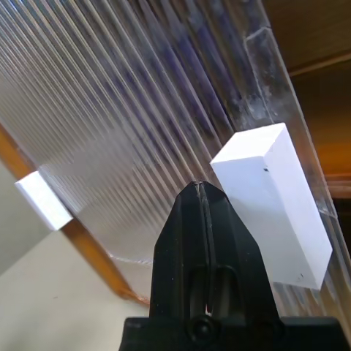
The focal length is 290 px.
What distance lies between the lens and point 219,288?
0.233ft

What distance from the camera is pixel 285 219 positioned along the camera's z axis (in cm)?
8.9

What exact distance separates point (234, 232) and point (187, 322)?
1.07 inches

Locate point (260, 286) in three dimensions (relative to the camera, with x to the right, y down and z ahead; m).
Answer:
(0.020, 0.026, 0.067)

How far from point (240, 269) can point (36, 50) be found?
0.577 feet

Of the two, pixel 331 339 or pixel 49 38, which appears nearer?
pixel 331 339

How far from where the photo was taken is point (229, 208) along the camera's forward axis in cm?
8.6

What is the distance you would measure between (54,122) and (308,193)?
179 millimetres

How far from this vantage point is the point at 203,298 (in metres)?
0.07

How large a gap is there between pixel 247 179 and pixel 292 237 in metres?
0.03

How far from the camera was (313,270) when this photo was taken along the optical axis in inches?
3.87

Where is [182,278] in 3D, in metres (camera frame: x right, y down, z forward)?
(0.002, 0.025, 0.069)

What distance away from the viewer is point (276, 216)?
0.298 ft

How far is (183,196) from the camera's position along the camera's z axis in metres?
0.09

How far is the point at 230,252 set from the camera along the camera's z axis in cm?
7.3

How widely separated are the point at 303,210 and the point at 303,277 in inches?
1.07

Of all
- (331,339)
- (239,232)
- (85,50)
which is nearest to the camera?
(331,339)

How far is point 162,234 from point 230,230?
0.02 m

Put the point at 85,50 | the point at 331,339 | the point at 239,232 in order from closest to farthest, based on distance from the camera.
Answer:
the point at 331,339, the point at 239,232, the point at 85,50

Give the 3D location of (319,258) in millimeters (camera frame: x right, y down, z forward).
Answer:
(50, 29, 100)

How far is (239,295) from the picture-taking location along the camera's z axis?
0.07 m

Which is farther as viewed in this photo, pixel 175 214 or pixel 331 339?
pixel 175 214

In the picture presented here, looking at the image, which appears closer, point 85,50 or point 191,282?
point 191,282
